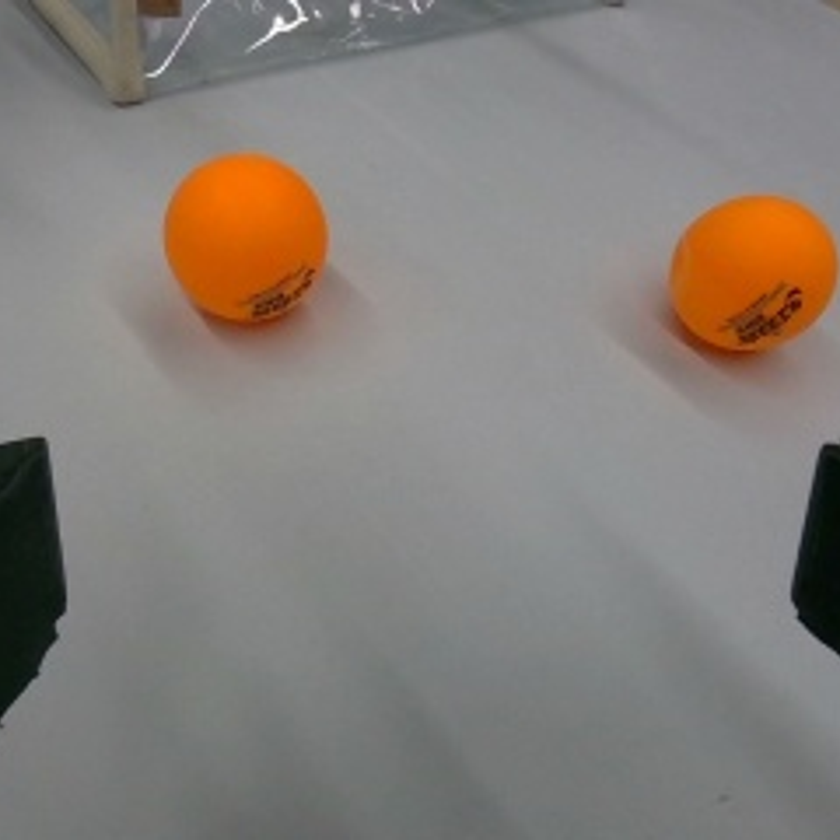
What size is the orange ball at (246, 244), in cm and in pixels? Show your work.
Actual span: about 3.8 cm
Edges: (246, 155), (246, 320)
Span in the image = 320 - 155 = 165 px
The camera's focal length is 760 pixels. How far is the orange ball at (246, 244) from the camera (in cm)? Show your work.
Depth = focal length * actual span / span in the image = 760 * 3.8 / 165 = 17.5 cm
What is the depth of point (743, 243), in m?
0.19
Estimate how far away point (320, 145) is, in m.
0.26
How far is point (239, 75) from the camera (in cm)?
28.3
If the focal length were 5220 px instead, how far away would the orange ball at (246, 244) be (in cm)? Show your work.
Depth = focal length * actual span / span in the image = 5220 * 3.8 / 165 = 120.2 cm
